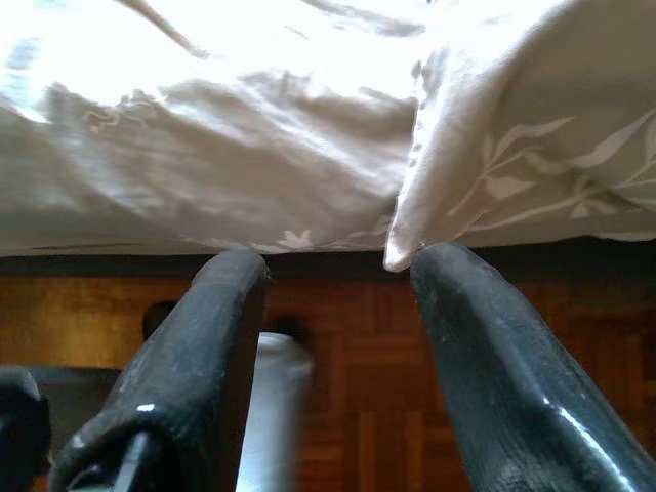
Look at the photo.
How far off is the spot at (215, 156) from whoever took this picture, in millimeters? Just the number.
268
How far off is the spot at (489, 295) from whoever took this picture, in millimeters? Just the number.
73
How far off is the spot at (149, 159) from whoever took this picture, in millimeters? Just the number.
275
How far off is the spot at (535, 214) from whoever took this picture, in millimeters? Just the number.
268
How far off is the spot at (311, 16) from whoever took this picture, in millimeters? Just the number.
255
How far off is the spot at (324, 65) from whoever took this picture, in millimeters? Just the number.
250
